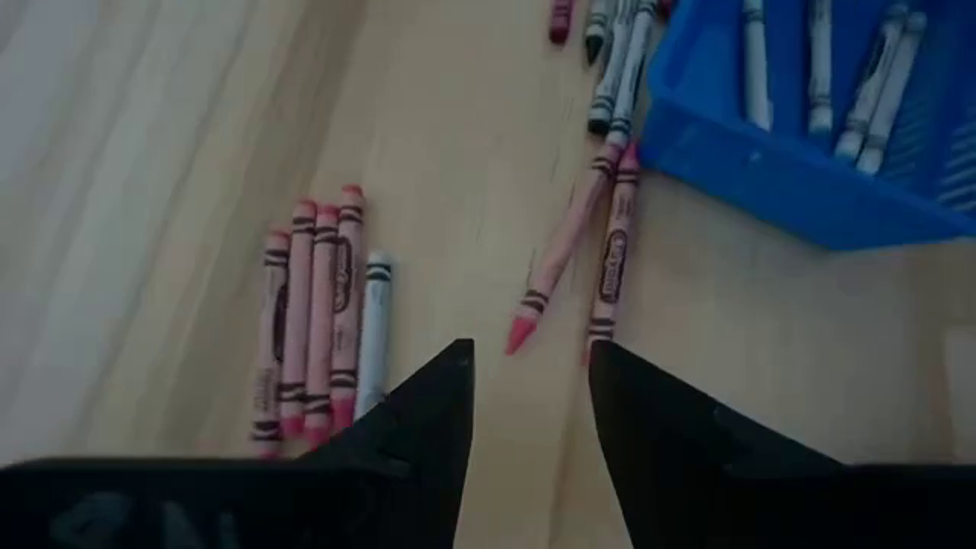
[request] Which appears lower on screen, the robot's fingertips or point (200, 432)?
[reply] Point (200, 432).
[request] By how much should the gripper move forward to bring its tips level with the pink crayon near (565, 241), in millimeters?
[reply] ~82 mm.
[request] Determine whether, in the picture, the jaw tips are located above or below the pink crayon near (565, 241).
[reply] Below.
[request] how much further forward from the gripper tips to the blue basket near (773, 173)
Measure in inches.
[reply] ~2.5 in.
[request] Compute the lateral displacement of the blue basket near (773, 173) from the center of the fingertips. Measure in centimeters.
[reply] 8.0 cm right.
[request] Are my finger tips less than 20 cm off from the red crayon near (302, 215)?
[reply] Yes.
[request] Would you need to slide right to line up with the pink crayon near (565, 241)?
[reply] Yes.
